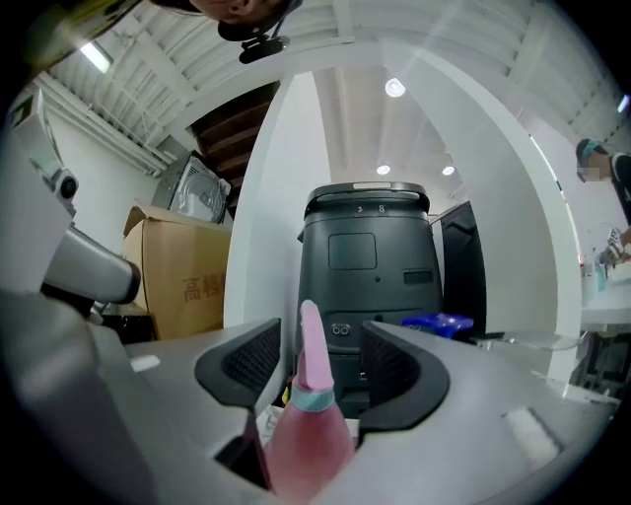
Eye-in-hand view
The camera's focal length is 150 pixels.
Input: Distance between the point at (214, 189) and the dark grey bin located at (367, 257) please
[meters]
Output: 1.47 m
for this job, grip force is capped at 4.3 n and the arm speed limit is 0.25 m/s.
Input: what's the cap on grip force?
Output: 4.3 n
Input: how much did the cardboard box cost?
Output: i can't tell the price of the box from a photo.
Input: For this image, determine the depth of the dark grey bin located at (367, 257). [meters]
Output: 0.46 m
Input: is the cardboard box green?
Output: no, it's brown.
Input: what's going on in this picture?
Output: a gripper's dark jaws are around a pink spray bottle in a white room, with a big dark grey bin-like container behind it and a cardboard box off to the left.
